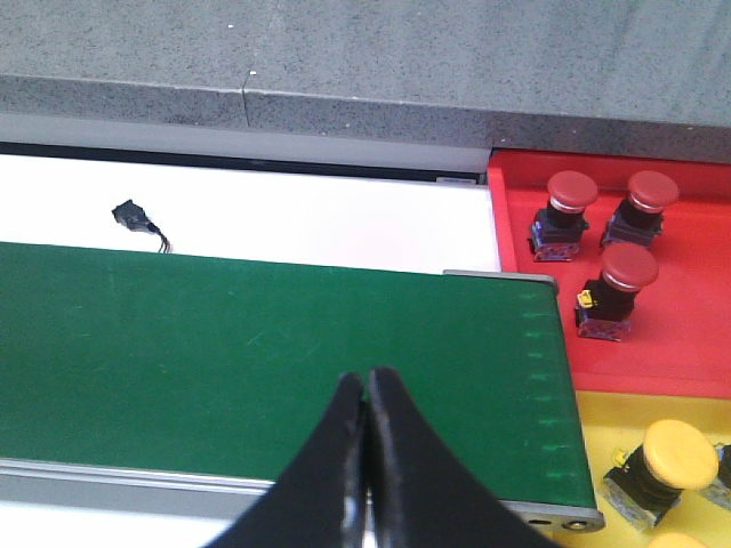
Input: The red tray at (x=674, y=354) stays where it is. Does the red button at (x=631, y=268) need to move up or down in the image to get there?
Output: down
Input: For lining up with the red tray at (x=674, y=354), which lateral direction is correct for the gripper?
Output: right
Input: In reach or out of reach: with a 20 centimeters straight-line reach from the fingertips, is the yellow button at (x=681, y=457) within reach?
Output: No.
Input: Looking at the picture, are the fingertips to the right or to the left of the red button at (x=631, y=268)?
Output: left
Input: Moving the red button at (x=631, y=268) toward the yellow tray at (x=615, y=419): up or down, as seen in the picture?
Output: down
